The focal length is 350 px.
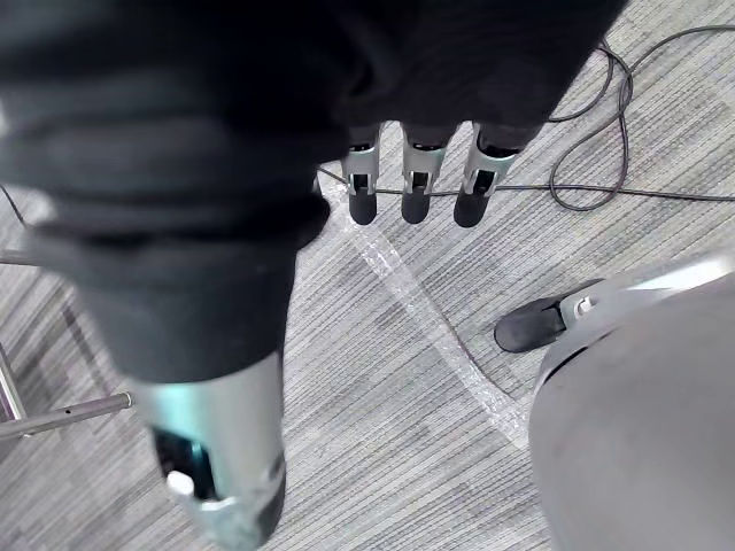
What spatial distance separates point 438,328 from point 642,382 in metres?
0.470

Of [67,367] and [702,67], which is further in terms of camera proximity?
[67,367]

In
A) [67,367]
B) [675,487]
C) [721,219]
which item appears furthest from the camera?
[67,367]

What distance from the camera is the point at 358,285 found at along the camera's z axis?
0.656m

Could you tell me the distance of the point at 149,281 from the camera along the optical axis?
52 millimetres

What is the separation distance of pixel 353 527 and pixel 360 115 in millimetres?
733

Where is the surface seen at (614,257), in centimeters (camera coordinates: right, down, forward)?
(39.2, -4.8, 52.8)

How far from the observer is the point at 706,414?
0.380 ft

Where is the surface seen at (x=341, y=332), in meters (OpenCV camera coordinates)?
(-0.032, 0.083, 0.662)

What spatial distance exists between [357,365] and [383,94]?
1.985ft

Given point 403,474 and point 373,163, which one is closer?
point 373,163

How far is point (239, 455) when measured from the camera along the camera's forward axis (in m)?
0.067

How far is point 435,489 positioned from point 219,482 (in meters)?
0.628

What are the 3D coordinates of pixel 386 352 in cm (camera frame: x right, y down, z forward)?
(5.2, 11.7, 63.2)

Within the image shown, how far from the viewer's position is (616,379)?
0.483 feet

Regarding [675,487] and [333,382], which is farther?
[333,382]

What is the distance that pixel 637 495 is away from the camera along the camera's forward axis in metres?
0.128

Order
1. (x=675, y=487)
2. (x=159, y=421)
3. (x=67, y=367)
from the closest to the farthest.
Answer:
(x=159, y=421)
(x=675, y=487)
(x=67, y=367)

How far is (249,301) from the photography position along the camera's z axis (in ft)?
0.200

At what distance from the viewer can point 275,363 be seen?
0.070m

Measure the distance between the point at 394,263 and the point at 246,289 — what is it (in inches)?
23.09

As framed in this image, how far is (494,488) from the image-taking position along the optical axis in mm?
563
